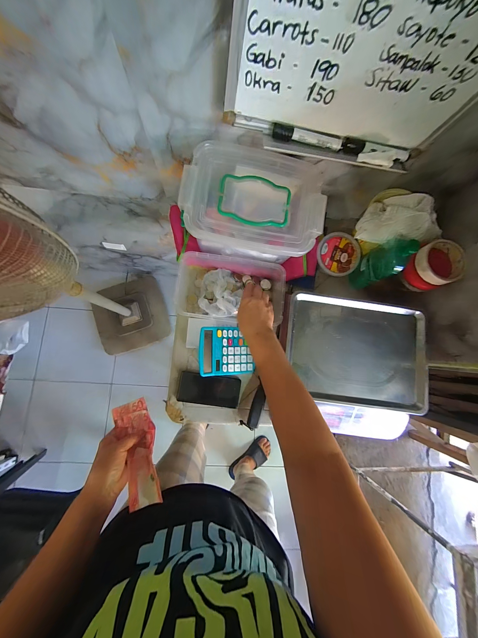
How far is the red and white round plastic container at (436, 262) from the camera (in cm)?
47.9
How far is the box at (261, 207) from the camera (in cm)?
51.1
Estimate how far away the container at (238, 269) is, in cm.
56.1
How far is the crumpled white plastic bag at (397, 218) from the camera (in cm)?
50.1
